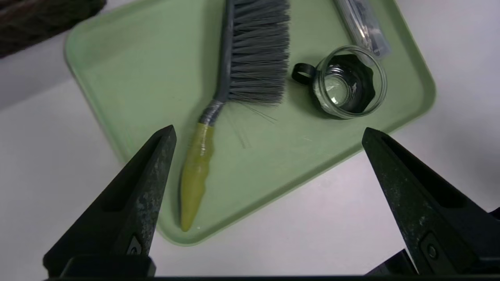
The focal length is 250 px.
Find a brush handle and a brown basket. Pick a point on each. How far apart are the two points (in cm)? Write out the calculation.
Brush handle: pixel (200, 151), depth ≈ 25.9 cm
Brown basket: pixel (35, 20), depth ≈ 21.1 cm
Difference across the image ≈ 17.3 cm
Depth difference = 25.9 - 21.1 = 4.8 cm
Total distance = sqrt(difference across the image^2 + depth difference^2) = sqrt(17.3^2 + 4.8^2) = 18.0 cm
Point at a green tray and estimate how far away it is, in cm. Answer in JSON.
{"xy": [143, 49], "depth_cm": 28.5}
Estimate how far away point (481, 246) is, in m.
0.063
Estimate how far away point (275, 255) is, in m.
0.296
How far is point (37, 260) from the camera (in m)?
0.262
